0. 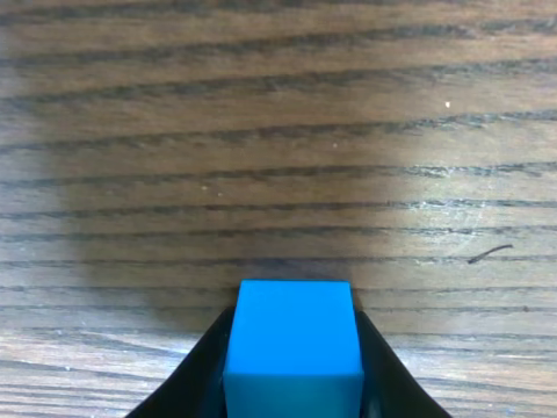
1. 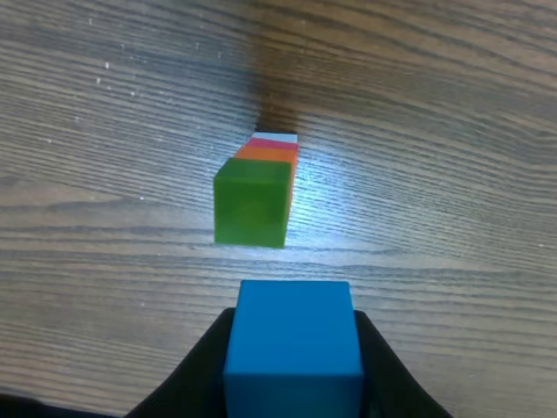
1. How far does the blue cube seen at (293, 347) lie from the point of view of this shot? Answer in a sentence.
It's about 0.073 metres away.
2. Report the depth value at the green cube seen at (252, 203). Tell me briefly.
0.133 metres or so.
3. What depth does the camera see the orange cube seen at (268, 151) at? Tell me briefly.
Around 0.168 metres.
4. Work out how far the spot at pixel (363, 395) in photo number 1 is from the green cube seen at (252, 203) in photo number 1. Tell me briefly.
Approximately 0.079 metres.
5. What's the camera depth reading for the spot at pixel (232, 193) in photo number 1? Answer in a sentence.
The camera is 0.132 metres from the spot at pixel (232, 193) in photo number 1.
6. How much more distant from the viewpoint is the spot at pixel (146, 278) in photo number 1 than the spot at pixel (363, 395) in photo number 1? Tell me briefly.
Roughly 0.201 metres farther from the camera.
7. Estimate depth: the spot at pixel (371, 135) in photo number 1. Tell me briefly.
About 0.222 metres.
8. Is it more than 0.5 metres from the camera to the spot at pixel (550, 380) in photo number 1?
No
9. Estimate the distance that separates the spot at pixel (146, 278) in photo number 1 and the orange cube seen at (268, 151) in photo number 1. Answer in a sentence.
That's roughly 0.153 metres.
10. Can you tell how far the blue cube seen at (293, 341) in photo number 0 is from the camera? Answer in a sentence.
The depth is 0.074 metres.
